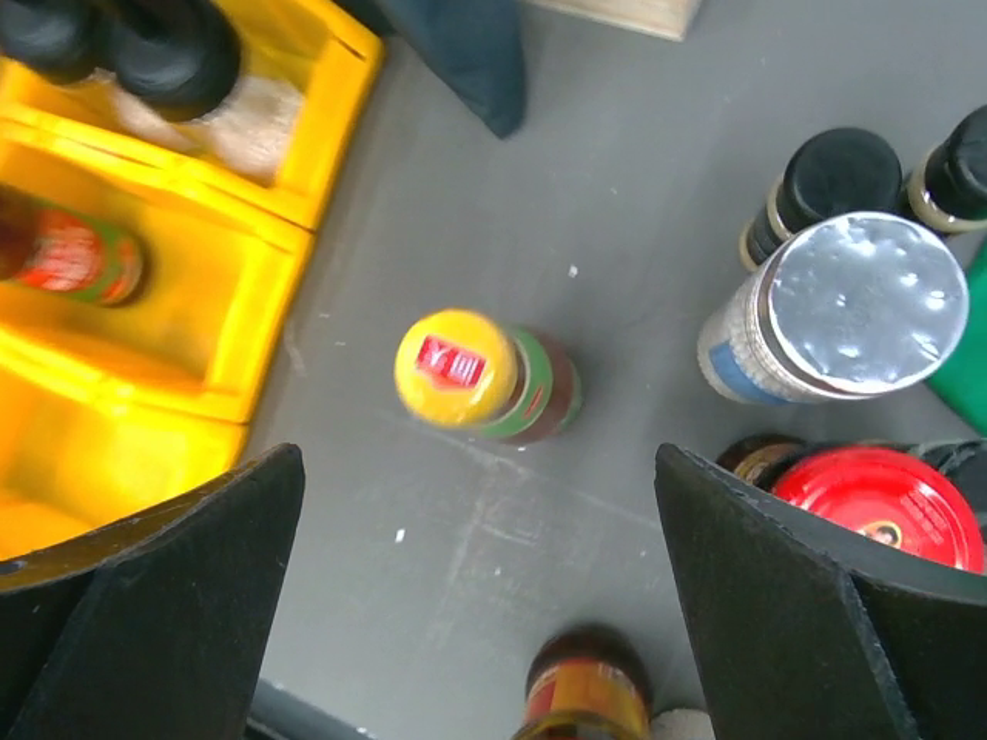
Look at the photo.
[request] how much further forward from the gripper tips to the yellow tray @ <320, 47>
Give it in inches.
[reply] about 11.9 inches
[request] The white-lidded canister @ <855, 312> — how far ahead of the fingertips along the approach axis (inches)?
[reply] about 2.0 inches
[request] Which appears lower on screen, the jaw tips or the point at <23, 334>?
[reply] the jaw tips
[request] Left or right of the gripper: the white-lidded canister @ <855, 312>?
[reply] right
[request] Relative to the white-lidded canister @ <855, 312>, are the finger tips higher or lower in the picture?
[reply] lower
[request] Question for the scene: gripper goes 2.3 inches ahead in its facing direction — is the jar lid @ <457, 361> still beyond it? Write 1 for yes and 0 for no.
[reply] 0
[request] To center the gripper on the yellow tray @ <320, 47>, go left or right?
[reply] left
